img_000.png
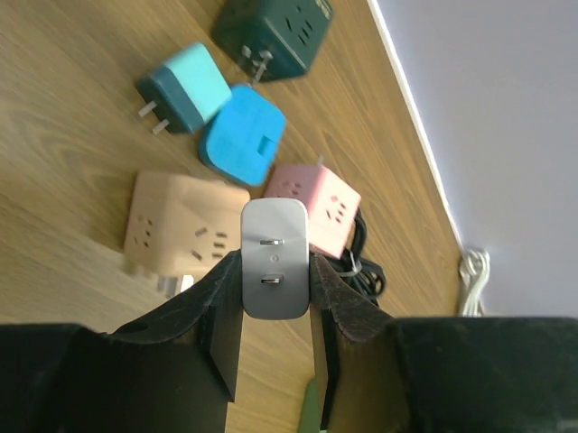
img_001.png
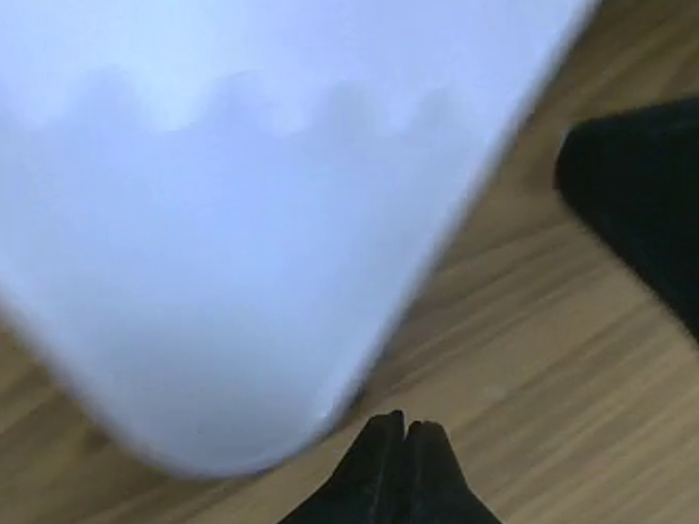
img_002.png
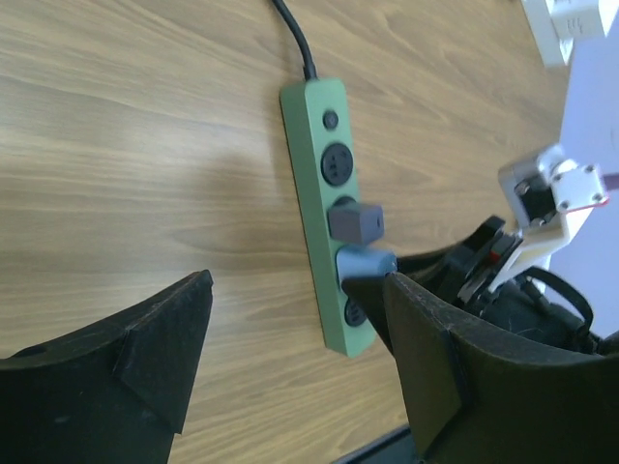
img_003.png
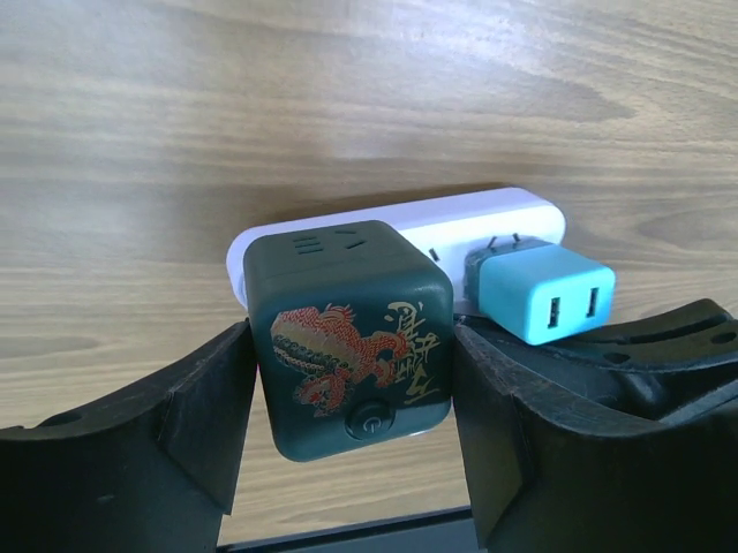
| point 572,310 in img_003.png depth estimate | 173mm |
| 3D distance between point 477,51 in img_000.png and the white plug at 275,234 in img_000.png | 367mm |
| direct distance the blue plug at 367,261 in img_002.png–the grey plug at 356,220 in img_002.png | 36mm |
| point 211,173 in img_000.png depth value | 267mm |
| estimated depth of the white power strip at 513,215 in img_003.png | 200mm |
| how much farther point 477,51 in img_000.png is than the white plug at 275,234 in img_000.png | 240mm |
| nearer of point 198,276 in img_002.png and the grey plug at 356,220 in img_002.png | point 198,276 in img_002.png |
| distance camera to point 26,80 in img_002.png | 195mm |
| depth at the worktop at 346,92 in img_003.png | 193mm |
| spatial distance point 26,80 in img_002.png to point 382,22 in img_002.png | 302mm |
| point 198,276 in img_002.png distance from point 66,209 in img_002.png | 129mm |
